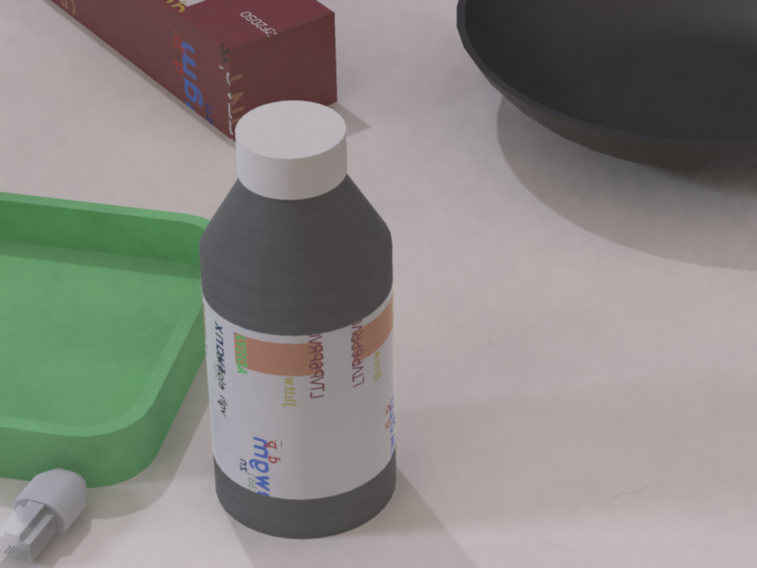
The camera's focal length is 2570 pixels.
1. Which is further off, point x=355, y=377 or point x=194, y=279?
Point x=194, y=279.
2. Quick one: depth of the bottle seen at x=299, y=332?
About 0.701m.
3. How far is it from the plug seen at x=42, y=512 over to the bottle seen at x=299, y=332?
About 0.099m.
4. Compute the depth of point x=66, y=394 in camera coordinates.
About 0.797m.
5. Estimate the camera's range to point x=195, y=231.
About 0.845m.
